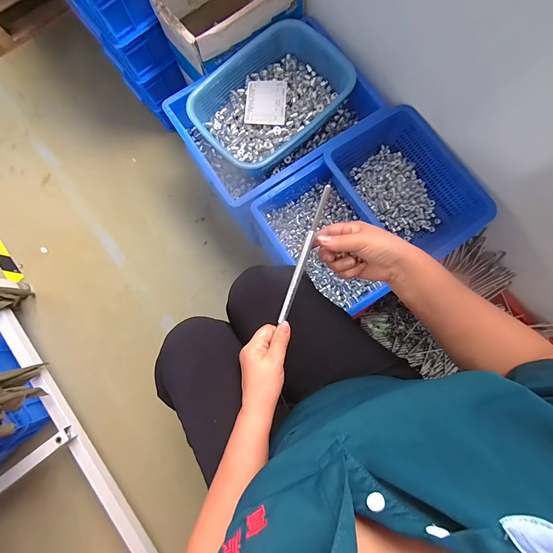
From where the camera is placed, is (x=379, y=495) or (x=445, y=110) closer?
(x=379, y=495)

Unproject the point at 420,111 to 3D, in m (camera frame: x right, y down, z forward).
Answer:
(0.323, -0.370, 0.659)

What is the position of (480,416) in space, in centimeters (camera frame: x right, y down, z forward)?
(14.3, 9.8, 20.6)

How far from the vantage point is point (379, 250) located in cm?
37.4

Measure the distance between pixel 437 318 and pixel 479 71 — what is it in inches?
18.04

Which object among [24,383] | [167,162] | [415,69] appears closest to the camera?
[415,69]

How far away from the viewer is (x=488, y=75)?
0.50 m

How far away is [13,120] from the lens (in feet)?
3.36

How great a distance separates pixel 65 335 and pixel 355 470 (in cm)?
98.6

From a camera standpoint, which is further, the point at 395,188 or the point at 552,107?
the point at 395,188

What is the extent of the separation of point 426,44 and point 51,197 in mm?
1116

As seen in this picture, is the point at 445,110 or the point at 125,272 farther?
the point at 125,272

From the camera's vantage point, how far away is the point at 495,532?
0.13 m

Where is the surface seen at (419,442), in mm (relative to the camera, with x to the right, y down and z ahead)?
(102, 118, 210)

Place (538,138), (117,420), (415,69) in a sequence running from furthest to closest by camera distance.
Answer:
(117,420), (415,69), (538,138)

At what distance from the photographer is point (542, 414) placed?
0.614ft

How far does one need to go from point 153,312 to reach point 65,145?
0.67m

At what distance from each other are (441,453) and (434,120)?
2.247ft

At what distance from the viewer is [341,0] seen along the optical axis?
636 mm

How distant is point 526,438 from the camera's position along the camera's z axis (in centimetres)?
18.1

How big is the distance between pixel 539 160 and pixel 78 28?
1404mm

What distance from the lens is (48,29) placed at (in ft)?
3.29

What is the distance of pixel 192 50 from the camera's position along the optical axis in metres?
0.63
